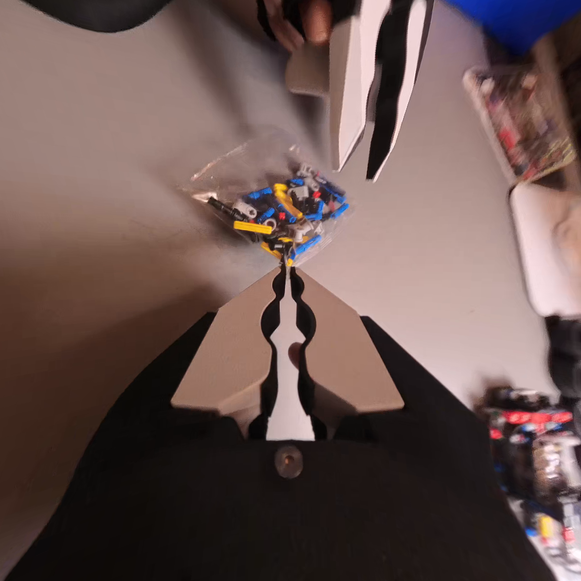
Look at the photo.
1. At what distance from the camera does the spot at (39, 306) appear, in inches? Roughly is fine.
5 in or so.
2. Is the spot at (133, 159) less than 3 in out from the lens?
No.
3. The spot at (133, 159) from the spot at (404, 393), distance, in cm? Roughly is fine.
That's roughly 20 cm.
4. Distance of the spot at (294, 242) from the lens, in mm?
It's roughly 157 mm from the lens.
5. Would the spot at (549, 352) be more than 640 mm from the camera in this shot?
No.
